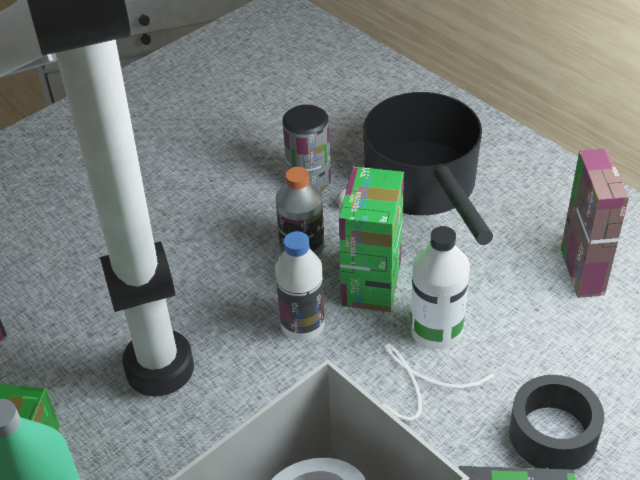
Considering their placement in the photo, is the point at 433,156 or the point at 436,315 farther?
the point at 433,156

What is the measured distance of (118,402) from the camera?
126.9cm

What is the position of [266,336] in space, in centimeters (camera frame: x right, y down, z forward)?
(-7.0, 12.5, 133.4)

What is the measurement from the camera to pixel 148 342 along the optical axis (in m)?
1.222

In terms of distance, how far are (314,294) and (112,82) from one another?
1.576ft

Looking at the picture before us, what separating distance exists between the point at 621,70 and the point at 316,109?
1.394ft

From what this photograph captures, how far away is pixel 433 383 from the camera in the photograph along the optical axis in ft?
4.156

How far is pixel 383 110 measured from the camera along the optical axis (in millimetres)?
1525

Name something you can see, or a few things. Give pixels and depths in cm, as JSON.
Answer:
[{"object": "pot", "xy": [429, 143], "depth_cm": 158.5}]

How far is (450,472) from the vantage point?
3.277 feet

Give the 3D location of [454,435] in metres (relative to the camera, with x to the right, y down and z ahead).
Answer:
(0.160, 0.232, 1.218)

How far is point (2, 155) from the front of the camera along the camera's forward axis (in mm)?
1608

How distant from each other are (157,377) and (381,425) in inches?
12.69

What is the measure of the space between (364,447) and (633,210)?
1.947 feet

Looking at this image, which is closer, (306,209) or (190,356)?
(190,356)

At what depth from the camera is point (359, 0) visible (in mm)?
1768

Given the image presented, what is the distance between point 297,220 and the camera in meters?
1.369

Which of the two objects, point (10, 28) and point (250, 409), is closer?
point (10, 28)
